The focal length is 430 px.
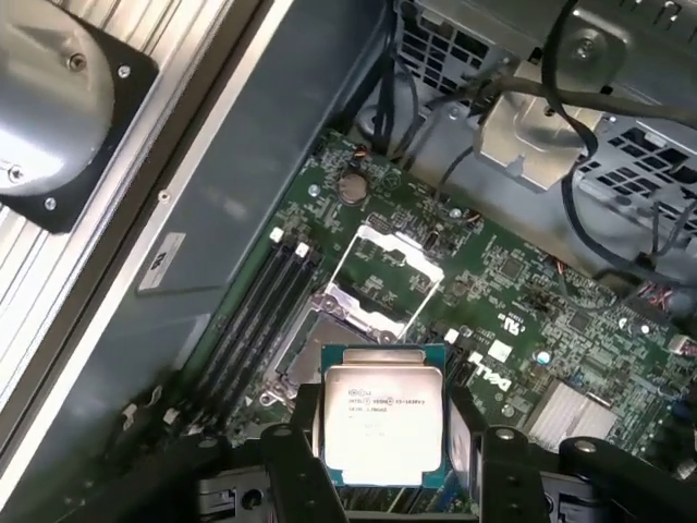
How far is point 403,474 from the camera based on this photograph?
0.504ft

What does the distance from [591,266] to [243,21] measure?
0.909 feet

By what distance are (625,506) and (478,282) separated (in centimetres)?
21.3

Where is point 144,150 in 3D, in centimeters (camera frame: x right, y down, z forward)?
(-16.0, -9.0, 33.4)

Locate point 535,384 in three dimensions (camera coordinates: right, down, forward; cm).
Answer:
(12.9, 8.1, 29.7)

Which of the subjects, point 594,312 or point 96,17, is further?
point 96,17

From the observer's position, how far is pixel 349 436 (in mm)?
154

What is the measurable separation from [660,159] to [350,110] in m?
0.199

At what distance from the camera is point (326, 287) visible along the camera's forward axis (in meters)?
0.298

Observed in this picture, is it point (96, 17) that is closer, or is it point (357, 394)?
point (357, 394)

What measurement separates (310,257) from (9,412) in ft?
0.579

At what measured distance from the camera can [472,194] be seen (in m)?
0.314

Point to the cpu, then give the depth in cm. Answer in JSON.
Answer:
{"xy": [383, 418], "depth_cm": 15.3}

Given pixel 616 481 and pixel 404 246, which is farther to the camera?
pixel 404 246

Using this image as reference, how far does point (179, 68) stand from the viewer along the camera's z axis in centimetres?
33.1

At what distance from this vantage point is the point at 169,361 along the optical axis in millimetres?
297

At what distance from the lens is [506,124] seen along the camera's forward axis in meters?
0.218

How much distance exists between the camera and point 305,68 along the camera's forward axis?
21.5cm
